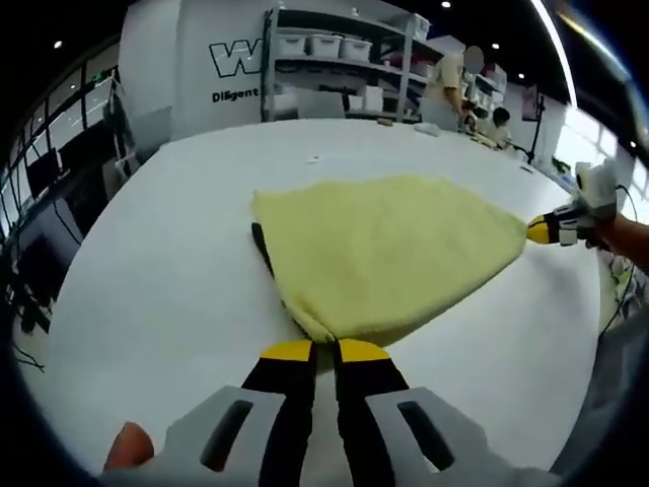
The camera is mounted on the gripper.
What's the as-the-crow-flies distance from the yellow garment at (390, 249) to the white table at (162, 294), in centimeters?
Looks like 22 centimeters.
is the yellow garment at (390, 249) further away than 10 centimeters from cam
yes
I'm trying to figure out how much farther back pixel (174, 94) is than pixel (298, 312). Any idea, in centimeters?
116 centimeters more distance.
Determine whether pixel (236, 117) or the white table at (162, 294) is closer to the camera.
Pretty sure it's the white table at (162, 294).
How much distance lies between pixel (298, 312) and pixel (190, 86), point to point, in centimeters?
They're about 263 centimeters apart.
From where this photo was taken, how far away is pixel (380, 112), in centimeters?
It's roughly 206 centimeters from the lens.
What's the depth to pixel (336, 126), in centimeters?
I'd estimate 74 centimeters.
